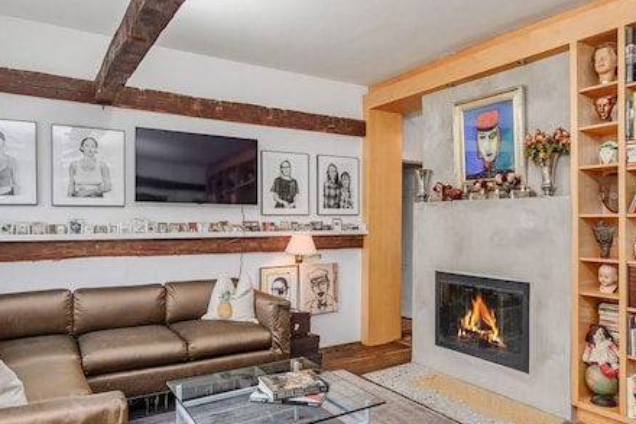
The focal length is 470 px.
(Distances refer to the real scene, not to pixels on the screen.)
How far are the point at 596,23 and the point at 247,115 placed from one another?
2.96 meters

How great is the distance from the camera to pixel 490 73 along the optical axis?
12.6ft

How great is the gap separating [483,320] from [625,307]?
3.62 feet

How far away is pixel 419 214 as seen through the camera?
4.44 m

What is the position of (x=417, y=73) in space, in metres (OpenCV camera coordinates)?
(0.96, -1.35, 4.58)

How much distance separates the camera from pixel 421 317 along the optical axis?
439cm

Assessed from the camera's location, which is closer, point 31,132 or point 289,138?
point 31,132

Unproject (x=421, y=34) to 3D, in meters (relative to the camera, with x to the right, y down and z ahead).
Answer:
(0.83, -1.42, 3.78)

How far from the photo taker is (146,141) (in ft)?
13.5

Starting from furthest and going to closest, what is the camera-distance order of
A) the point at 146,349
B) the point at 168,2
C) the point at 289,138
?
the point at 289,138
the point at 146,349
the point at 168,2

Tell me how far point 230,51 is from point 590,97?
295 cm

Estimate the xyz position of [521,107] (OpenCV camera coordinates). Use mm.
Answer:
(1546, -790, 3559)

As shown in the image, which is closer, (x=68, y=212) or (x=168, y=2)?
(x=168, y=2)

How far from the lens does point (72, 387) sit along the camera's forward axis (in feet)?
8.35

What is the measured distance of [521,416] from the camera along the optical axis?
10.5ft

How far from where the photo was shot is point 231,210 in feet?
15.0

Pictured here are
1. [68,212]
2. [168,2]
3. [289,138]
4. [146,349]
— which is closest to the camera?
[168,2]

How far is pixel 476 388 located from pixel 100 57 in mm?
4119

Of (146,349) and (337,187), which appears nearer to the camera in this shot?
(146,349)

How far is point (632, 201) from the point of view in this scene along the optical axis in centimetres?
295

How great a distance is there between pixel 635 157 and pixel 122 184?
3.80 meters

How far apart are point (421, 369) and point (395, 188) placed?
2.06 m

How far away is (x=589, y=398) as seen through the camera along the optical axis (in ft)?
10.2
